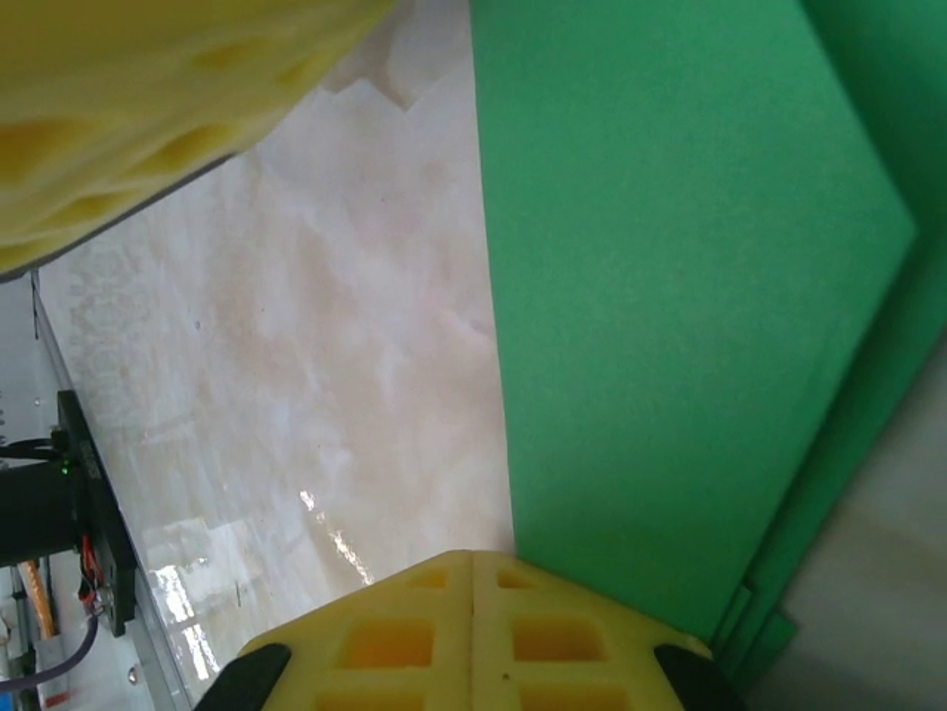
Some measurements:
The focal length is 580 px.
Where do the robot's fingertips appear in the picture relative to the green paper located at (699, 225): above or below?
Below.
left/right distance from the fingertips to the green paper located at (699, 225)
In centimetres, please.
Right by 2.3 centimetres.
